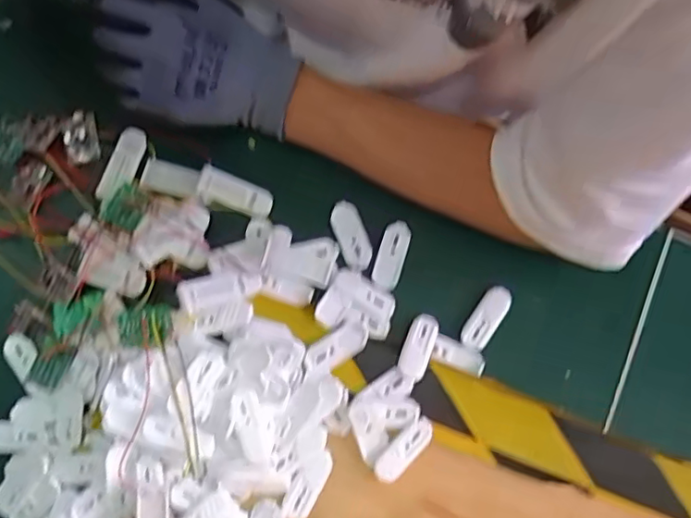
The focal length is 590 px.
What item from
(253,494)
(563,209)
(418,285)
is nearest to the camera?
(563,209)

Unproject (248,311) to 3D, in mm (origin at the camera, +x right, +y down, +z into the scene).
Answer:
(-69, 37, 420)

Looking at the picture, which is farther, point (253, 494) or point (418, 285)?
point (418, 285)

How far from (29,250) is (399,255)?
27.8 cm

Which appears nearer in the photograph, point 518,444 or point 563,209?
point 563,209

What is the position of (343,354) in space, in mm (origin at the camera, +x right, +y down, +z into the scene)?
(-1, 68, 419)

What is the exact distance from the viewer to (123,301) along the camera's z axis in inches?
16.50

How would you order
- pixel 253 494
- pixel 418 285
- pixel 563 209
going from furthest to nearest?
pixel 418 285, pixel 253 494, pixel 563 209

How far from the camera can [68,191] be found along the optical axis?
44.5 centimetres

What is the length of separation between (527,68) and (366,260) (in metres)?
0.173

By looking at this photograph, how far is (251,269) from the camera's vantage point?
424mm

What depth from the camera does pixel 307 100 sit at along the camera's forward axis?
1.412ft

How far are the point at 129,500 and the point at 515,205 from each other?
1.055 feet

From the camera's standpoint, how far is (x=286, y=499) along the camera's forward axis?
403 mm

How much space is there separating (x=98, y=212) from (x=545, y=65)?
0.324 m

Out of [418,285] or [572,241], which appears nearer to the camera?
[572,241]

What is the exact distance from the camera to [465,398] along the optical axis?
0.425m

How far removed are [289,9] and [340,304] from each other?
0.248 meters

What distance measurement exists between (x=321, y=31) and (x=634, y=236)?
0.934 ft

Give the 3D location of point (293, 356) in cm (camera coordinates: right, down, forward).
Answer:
(-3.6, 6.8, 41.0)

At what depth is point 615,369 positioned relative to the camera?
44.2 centimetres

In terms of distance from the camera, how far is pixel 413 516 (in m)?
0.414

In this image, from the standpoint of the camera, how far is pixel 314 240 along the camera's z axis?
44.5 centimetres
